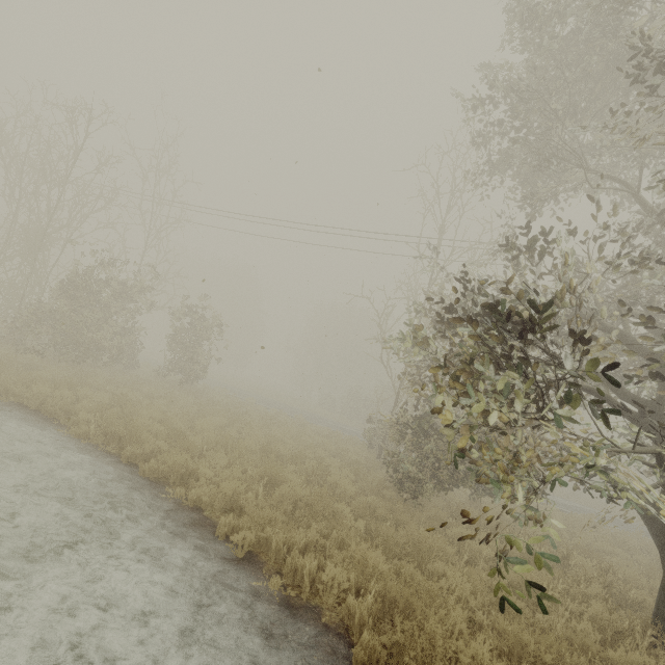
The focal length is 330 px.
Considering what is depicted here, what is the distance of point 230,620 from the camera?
3941 millimetres

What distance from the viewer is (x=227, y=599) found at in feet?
14.0

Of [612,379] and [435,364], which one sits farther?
[435,364]

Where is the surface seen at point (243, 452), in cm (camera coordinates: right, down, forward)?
(-244, 329, 912)

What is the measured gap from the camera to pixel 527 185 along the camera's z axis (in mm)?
10500

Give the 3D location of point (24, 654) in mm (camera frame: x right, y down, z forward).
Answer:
(-2805, 2928, 3027)

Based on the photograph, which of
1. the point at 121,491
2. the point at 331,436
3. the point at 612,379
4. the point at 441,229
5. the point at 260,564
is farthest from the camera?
the point at 331,436

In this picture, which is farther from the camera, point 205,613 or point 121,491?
point 121,491

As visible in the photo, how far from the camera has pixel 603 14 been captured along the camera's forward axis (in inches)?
300

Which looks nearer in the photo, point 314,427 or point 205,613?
point 205,613

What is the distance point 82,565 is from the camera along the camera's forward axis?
4.20 metres

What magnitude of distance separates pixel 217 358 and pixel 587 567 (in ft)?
57.8

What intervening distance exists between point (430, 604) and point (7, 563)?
17.5 feet

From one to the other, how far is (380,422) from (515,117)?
1355 centimetres

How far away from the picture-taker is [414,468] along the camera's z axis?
370 inches

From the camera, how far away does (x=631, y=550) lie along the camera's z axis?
12297 millimetres

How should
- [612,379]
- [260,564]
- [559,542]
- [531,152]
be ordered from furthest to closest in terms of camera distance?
[559,542] > [531,152] > [260,564] > [612,379]

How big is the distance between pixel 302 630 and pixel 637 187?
1131 centimetres

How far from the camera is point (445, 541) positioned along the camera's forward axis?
631 cm

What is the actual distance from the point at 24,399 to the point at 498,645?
11284 millimetres

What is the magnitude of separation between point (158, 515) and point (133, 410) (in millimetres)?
5048

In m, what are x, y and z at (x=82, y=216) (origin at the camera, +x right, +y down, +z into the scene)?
(-12.18, -5.65, 16.20)
